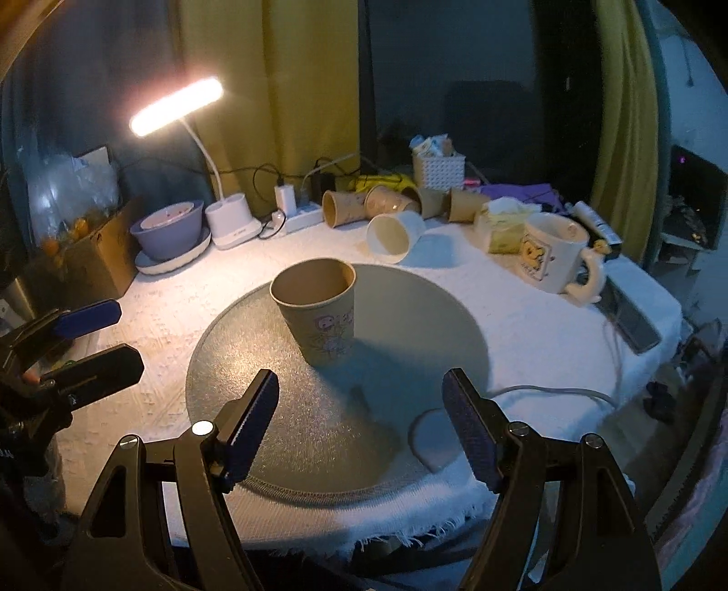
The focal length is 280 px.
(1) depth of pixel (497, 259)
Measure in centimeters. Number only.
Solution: 39.0
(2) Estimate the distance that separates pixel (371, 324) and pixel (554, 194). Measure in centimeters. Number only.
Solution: 55.5
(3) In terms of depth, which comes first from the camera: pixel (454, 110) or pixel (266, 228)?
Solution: pixel (266, 228)
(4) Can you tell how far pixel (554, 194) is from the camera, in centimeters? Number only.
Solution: 50.2
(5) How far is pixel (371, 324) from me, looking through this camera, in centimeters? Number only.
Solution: 29.9
